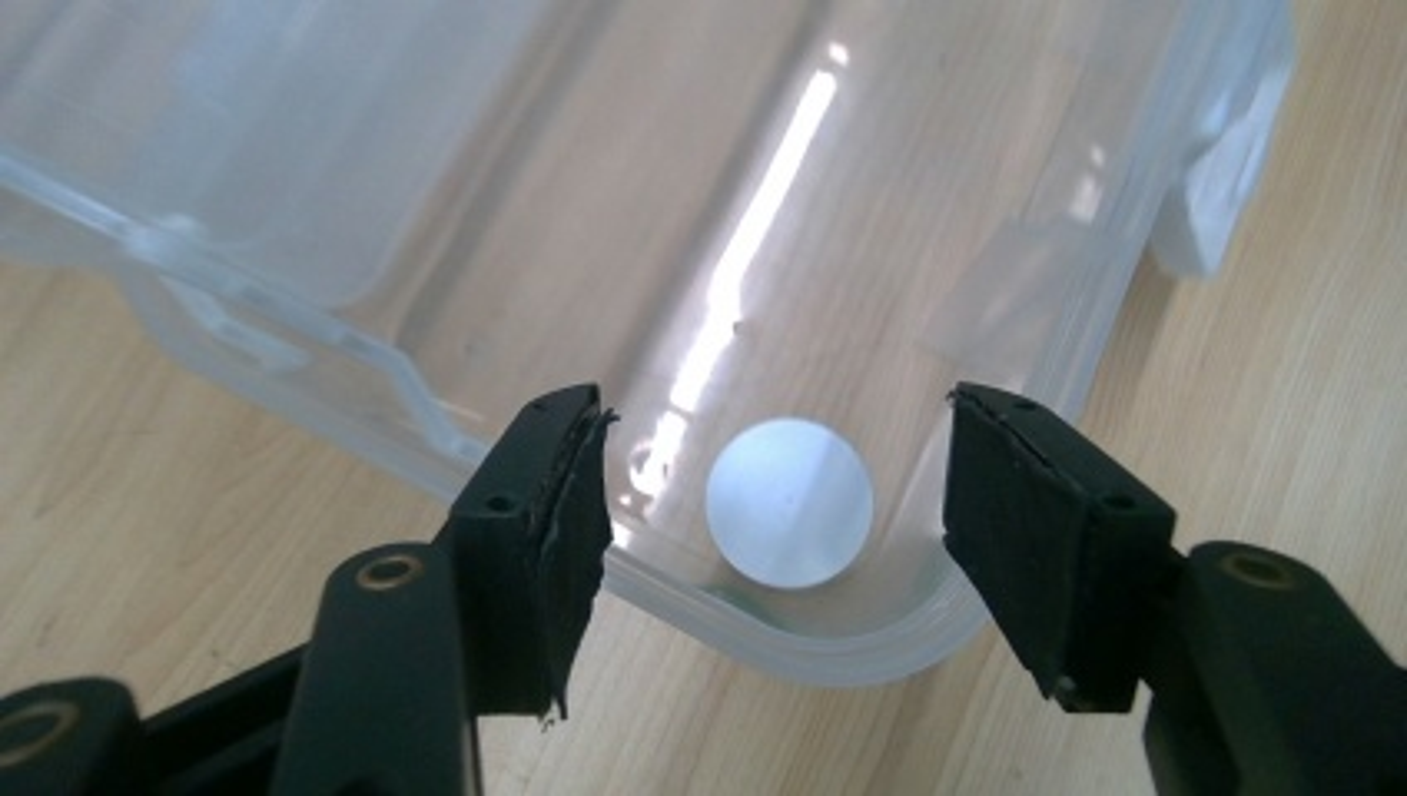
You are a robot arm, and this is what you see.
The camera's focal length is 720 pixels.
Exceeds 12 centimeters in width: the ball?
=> No
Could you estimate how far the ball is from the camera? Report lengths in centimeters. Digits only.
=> 22.3
